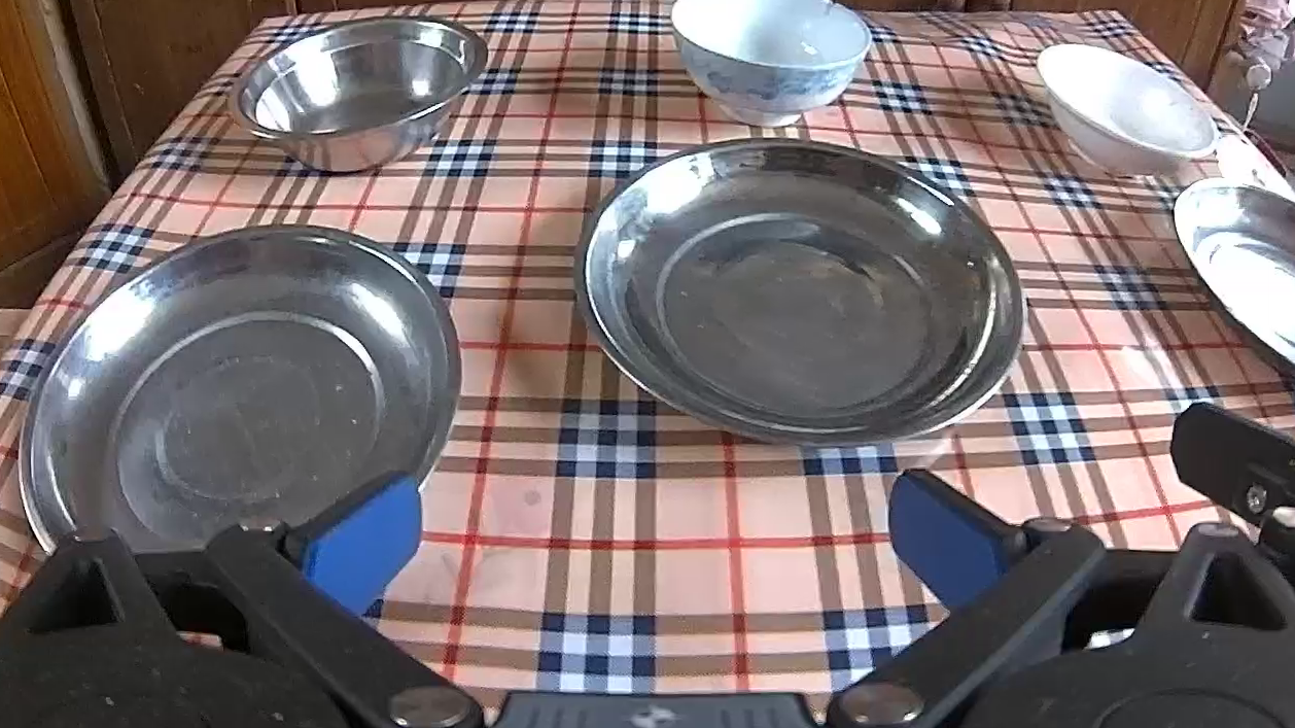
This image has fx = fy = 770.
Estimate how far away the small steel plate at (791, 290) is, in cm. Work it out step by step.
True size ≈ 21.1 cm
Opposite edges: (578, 256), (1021, 330)
Size in the image = sqrt((1021 - 578)^2 + (330 - 256)^2) = 449 px
Distance from the camera = focal length * true size / size in the image = 770 * 21.1 / 449 = 36.2 cm
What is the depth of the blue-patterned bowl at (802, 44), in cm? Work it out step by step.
True size ≈ 11.2 cm
Opposite edges: (674, 38), (855, 71)
Size in the image = sqrt((855 - 674)^2 + (71 - 38)^2) = 184 px
Distance from the camera = focal length * true size / size in the image = 770 * 11.2 / 184 = 46.9 cm
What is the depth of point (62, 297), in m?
0.339
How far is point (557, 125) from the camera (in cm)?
49.0
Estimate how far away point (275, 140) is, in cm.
40.4
